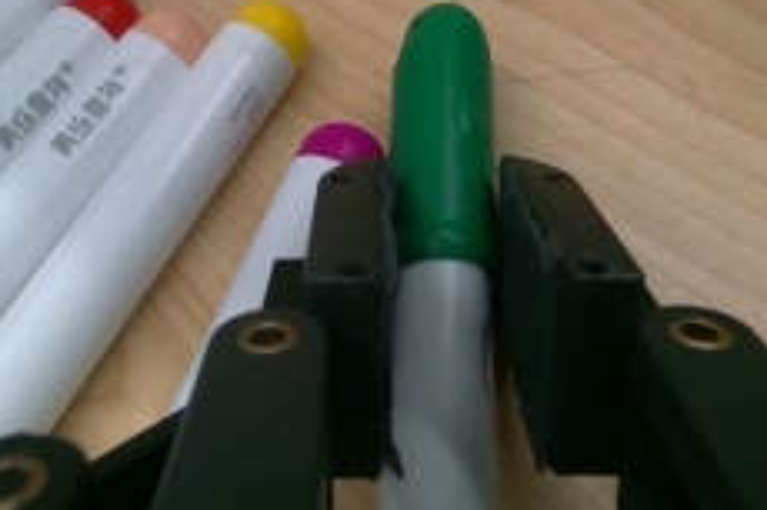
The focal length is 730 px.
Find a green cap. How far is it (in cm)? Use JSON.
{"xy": [438, 148], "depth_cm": 9.5}
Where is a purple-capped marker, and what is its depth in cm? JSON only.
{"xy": [338, 145], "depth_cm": 11.0}
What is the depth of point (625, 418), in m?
0.07
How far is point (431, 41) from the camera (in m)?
0.11
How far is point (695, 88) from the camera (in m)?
0.13
